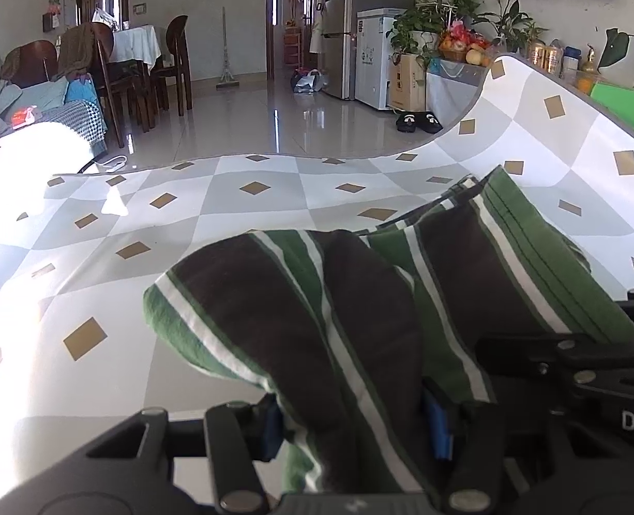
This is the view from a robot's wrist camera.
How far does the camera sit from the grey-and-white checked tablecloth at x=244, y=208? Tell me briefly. Estimated at 0.6 m.
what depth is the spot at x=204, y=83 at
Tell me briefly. The camera is 4.2 m from the spot at x=204, y=83.
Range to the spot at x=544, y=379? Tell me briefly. 0.1 m or so.
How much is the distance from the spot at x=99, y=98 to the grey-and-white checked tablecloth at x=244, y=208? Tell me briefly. Roughly 2.0 m.
